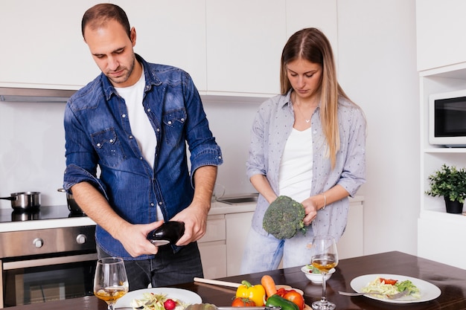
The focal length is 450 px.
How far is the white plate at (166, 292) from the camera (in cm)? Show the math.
Edges: (116, 301), (201, 298)
Real span: about 23.0 cm
Span in the image = sqrt((201 - 116)^2 + (301 - 298)^2) = 85 px
Depth = focal length * real span / span in the image = 450 * 23.0 / 85 = 121.8 cm
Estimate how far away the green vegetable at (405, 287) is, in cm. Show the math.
Edges: (396, 288), (418, 288)
Real span: about 6.0 cm
Span in the image = 418 - 396 = 22 px
Depth = focal length * real span / span in the image = 450 * 6.0 / 22 = 122.7 cm
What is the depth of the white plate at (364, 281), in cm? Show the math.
Edges: (349, 283), (441, 294)
Real span: about 26.9 cm
Span in the image = sqrt((441 - 349)^2 + (294 - 283)^2) = 93 px
Depth = focal length * real span / span in the image = 450 * 26.9 / 93 = 130.2 cm
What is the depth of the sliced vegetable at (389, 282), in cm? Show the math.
Edges: (379, 278), (397, 281)
Real span: about 5.4 cm
Span in the image = sqrt((397 - 379)^2 + (281 - 278)^2) = 18 px
Depth = focal length * real span / span in the image = 450 * 5.4 / 18 = 135.0 cm
